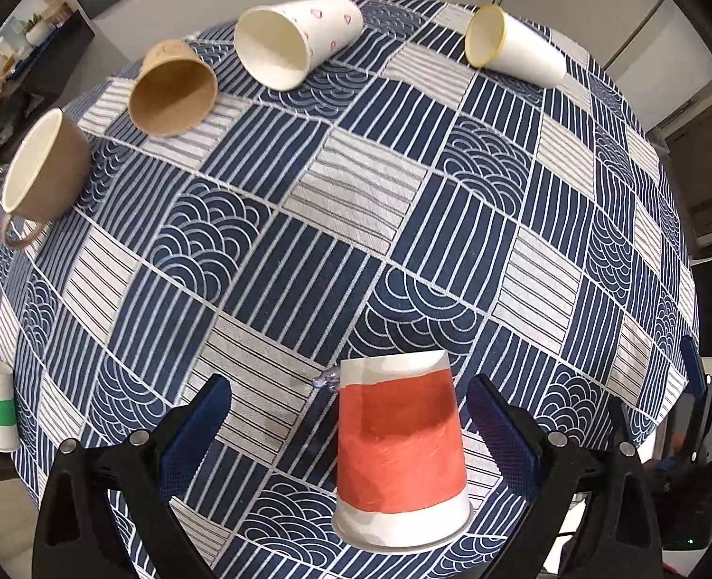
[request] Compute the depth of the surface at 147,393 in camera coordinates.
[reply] 15.2 cm.
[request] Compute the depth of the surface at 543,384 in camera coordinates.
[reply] 17.1 cm.
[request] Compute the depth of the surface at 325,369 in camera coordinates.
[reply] 16.4 cm.
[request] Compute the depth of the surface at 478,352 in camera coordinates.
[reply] 17.1 cm.
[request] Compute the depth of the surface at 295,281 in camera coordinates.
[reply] 16.9 cm.
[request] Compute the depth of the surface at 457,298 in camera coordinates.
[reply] 17.5 cm.
